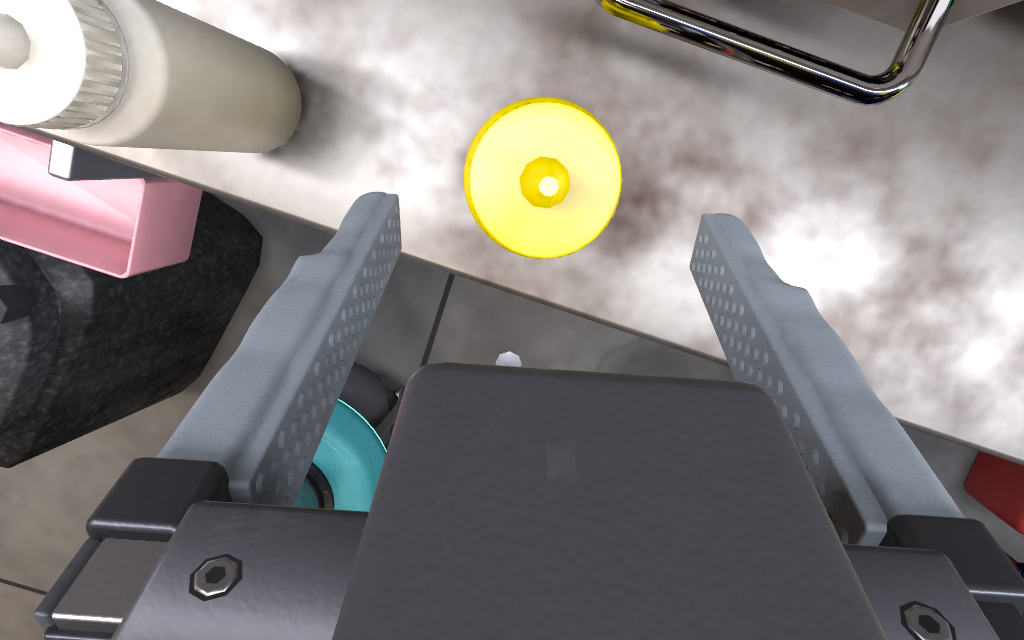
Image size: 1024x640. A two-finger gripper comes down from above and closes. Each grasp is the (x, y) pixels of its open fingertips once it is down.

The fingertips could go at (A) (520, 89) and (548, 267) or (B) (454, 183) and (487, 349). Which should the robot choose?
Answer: A

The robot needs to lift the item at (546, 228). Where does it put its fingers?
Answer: [[481, 255], [609, 98]]

